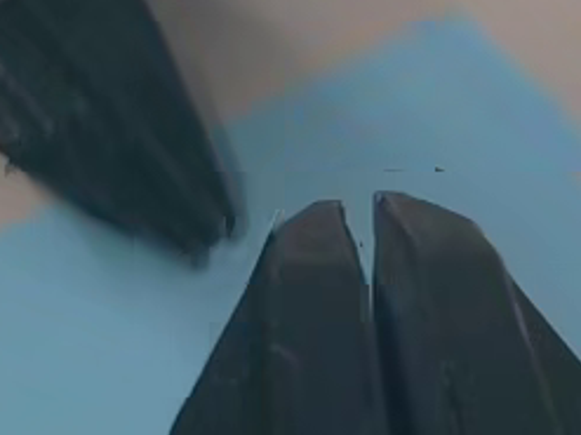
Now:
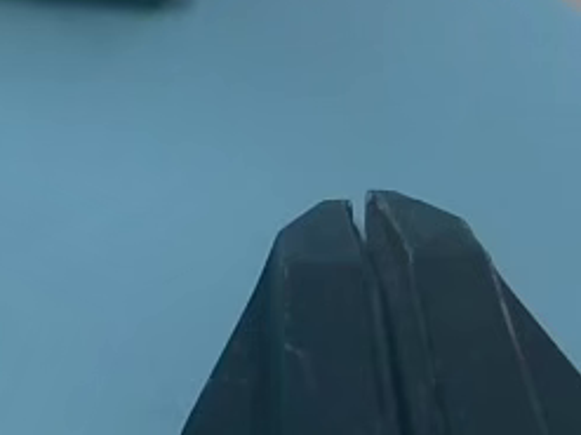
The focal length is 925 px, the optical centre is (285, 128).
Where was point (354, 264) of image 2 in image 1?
on the gripper
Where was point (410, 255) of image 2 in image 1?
on the gripper
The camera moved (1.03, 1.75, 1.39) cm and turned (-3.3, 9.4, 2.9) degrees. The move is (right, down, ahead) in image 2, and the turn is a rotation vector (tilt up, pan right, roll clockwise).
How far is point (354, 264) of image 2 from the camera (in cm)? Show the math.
Same point in image 1: it moves with the camera, so can't triangulate
Depth by eye ≈ 7.5 cm
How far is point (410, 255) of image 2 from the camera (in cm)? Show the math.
Same point in image 1: it moves with the camera, so can't triangulate
Depth by eye ≈ 7.5 cm
